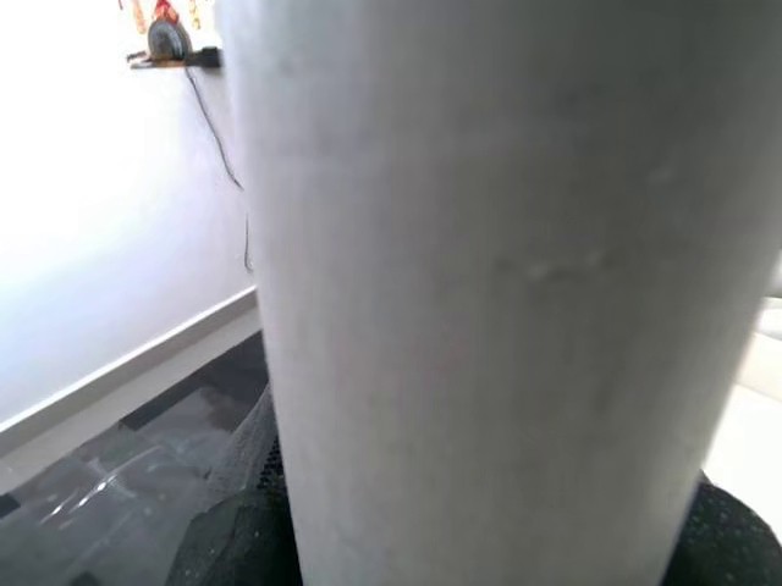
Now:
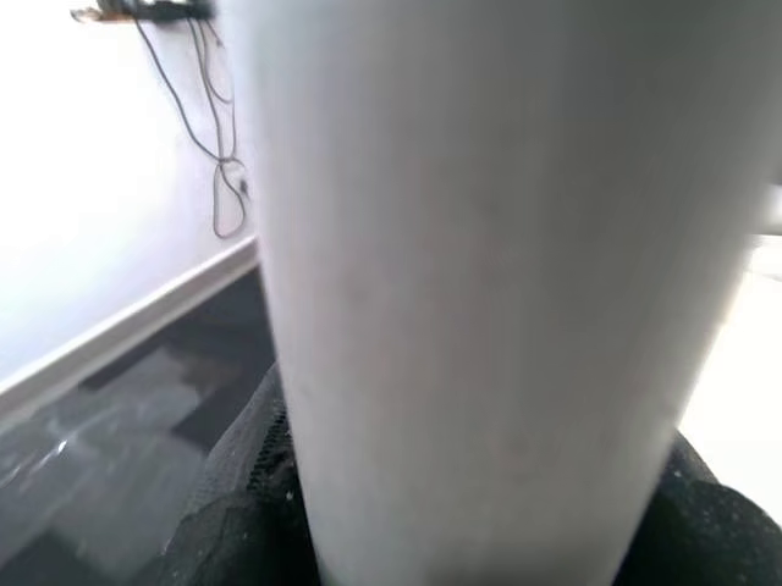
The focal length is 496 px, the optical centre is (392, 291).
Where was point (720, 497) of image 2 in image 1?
on the gripper
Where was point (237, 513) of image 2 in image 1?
on the gripper
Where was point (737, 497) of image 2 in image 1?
on the gripper
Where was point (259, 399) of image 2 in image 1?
on the gripper
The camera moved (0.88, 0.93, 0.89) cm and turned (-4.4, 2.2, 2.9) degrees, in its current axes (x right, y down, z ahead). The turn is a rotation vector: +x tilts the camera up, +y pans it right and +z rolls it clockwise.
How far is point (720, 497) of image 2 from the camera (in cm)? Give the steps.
In image 1: it moves with the camera, so can't triangulate
Depth ≈ 6.4 cm
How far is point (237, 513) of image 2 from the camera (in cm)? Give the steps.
In image 1: it moves with the camera, so can't triangulate
Depth ≈ 6.0 cm
